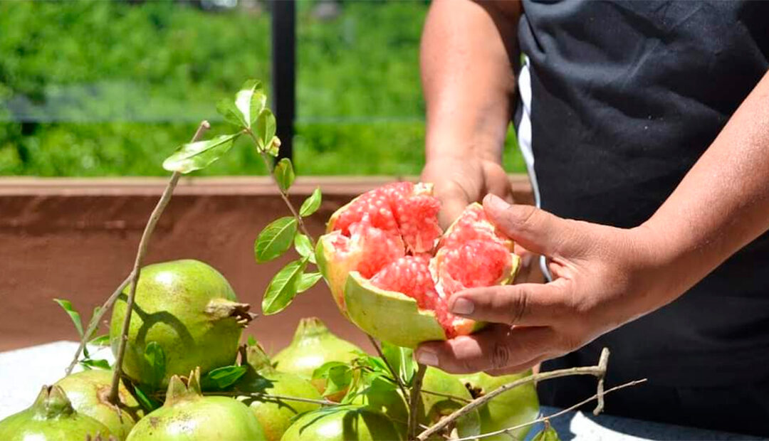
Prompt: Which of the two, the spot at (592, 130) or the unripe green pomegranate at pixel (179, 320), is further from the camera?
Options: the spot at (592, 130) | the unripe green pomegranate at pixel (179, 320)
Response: the spot at (592, 130)

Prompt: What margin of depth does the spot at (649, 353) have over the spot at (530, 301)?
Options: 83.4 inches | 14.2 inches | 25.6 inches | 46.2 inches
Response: 14.2 inches

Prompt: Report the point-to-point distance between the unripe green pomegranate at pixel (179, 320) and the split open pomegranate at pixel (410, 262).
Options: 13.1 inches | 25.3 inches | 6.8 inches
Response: 6.8 inches

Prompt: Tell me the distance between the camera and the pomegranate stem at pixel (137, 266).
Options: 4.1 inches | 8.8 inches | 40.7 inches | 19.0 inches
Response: 40.7 inches

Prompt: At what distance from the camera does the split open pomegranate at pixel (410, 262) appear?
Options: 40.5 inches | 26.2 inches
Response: 40.5 inches

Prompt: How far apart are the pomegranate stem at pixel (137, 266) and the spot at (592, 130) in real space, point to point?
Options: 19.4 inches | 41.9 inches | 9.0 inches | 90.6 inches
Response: 19.4 inches

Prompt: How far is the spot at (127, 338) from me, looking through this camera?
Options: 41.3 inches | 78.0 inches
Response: 41.3 inches

